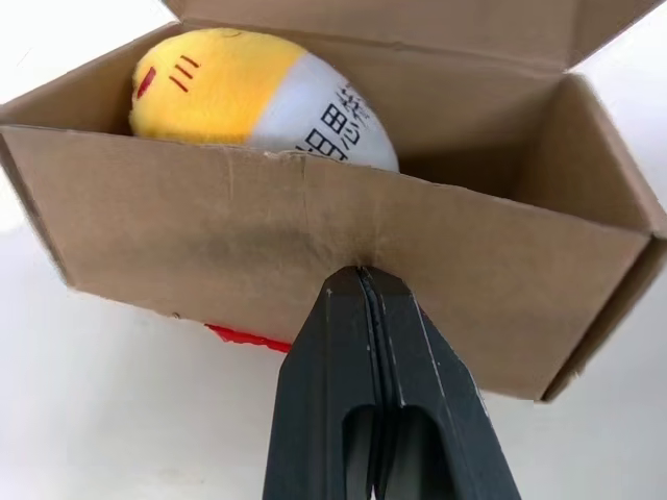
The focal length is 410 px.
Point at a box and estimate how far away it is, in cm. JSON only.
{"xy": [522, 223], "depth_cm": 8.2}
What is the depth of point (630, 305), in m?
0.087
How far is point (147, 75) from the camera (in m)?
0.128
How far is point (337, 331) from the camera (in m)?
0.066
